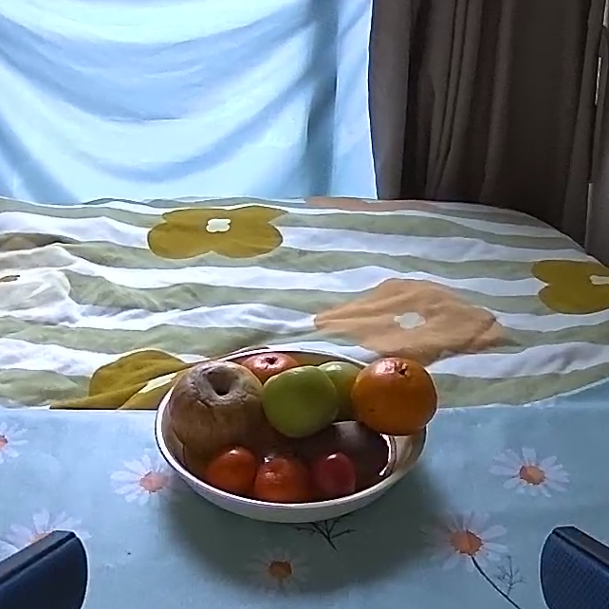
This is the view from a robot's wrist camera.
Query: Looking at this image, is the green apple at (300, 400) too wide for a gripper whose fingers open to 10 centimetres? Answer in JSON.
Result: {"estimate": false}
Query: Keeping the camera still, which direction would the white bowl at (405, 452) have to move to be centred left-to-right in the image? Answer left or right. Answer in JSON.
Result: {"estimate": "left"}
Query: Quick one: in the image, is the green apple at (300, 400) right of the white bowl at (405, 452) or left of it? Answer in JSON.
Result: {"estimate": "left"}
